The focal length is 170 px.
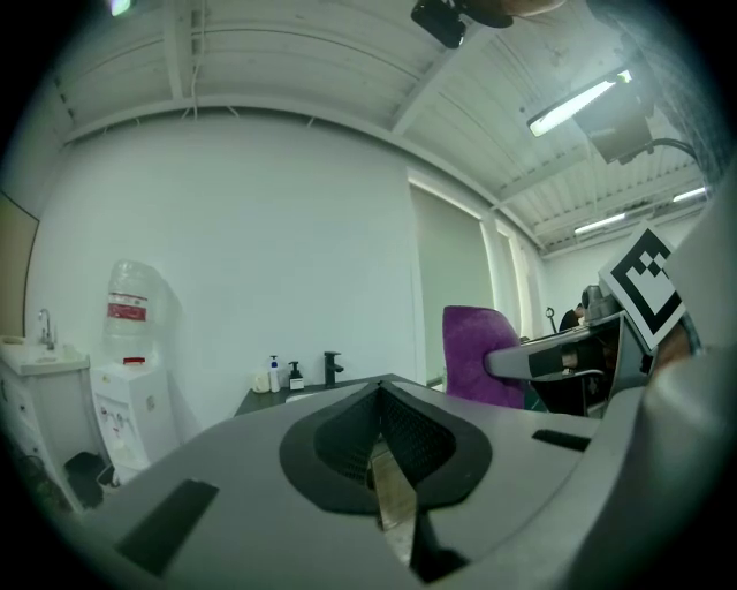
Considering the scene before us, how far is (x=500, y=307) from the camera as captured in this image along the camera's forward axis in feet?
6.54

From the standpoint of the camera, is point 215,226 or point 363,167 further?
point 363,167

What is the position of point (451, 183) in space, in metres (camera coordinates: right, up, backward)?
(0.908, 1.251, -1.659)

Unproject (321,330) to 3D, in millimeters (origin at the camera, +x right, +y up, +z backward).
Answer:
(-280, -201, -955)

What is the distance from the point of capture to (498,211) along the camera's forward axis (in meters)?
2.03

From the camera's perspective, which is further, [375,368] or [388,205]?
[388,205]

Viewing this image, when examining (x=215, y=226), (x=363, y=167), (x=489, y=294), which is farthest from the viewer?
(x=489, y=294)

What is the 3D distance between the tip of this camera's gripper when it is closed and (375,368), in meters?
1.04

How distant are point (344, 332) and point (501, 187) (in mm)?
2633

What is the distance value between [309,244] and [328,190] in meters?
0.42

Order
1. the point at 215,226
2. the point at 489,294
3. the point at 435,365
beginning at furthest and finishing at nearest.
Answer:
the point at 489,294 > the point at 435,365 > the point at 215,226

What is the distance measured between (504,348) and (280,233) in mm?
1093

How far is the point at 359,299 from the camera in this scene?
3.511 ft

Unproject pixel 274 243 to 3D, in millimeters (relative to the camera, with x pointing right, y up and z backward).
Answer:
(-548, 291, -894)

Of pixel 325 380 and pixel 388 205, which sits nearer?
pixel 325 380

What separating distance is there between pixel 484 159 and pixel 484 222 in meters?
0.85

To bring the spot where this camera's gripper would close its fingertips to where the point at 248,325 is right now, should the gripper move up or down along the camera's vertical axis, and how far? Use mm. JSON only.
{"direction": "down", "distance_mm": 108}

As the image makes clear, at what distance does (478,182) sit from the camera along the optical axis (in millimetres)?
1671

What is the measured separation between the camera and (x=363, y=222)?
113.4 centimetres

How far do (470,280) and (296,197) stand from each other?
5.937ft

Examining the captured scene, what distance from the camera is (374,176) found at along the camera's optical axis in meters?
1.22

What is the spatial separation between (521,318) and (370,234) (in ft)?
8.75

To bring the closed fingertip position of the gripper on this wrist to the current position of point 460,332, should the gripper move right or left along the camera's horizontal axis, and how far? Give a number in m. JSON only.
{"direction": "right", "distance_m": 0.088}

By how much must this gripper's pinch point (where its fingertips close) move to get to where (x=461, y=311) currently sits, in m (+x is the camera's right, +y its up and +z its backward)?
(0.094, 0.034, -0.074)

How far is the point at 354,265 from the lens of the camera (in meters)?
1.08

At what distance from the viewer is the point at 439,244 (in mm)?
1577

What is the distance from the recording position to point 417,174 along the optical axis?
143.9 cm
